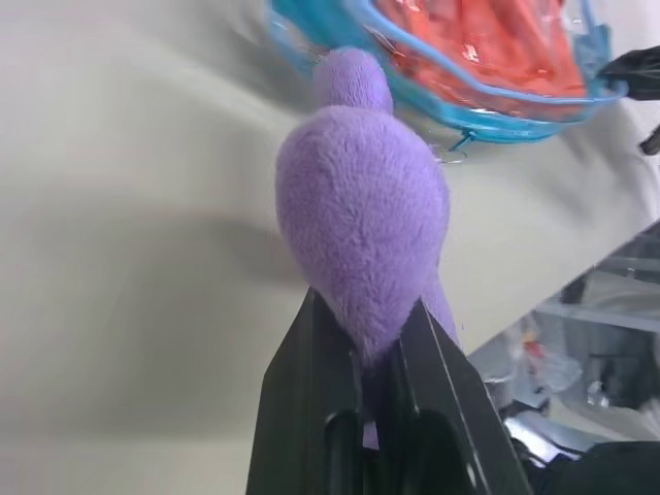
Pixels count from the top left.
3D distance between the toy at column 361, row 222 and the spot at pixel column 276, row 100 (inches) = 6
range to the spot at pixel column 366, row 58 (inches) = 4
the spot at pixel column 320, row 361 z-depth (inches) = 2
camera range to the spot at pixel column 242, row 86 (inches) = 8
the spot at pixel column 276, row 100 range from camera (inches) = 8
